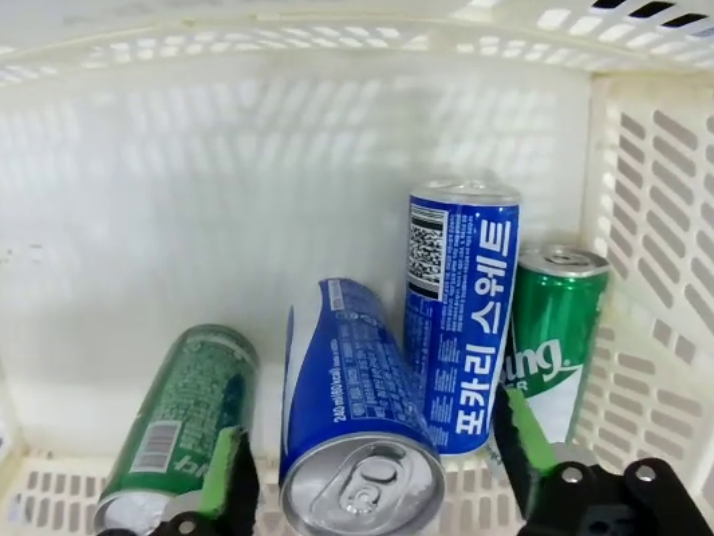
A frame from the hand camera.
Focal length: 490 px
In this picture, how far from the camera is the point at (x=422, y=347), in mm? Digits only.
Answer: 215
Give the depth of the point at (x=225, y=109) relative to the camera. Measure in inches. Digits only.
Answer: 8.7
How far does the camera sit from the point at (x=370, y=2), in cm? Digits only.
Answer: 11.9
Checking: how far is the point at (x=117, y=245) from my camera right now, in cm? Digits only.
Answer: 23.4
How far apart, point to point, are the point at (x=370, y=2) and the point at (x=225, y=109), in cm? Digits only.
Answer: 12.1
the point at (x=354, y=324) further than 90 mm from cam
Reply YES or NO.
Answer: YES
